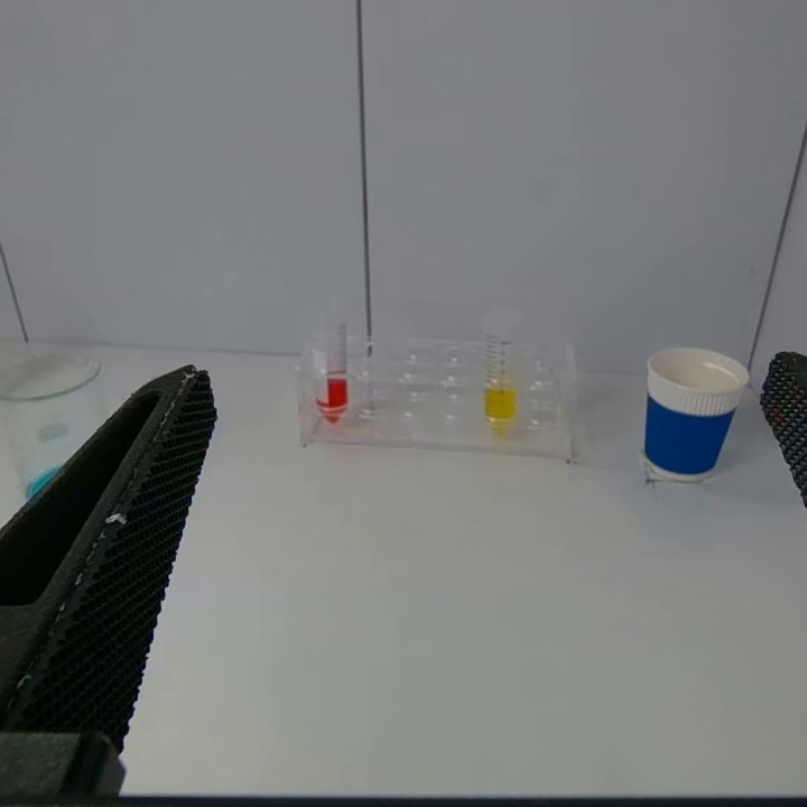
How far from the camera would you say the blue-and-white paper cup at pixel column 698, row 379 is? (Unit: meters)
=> Depth: 0.591 meters.
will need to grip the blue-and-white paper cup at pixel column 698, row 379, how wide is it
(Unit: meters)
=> Around 0.063 meters across.
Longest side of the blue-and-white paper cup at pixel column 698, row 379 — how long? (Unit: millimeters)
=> Maybe 109 millimeters.
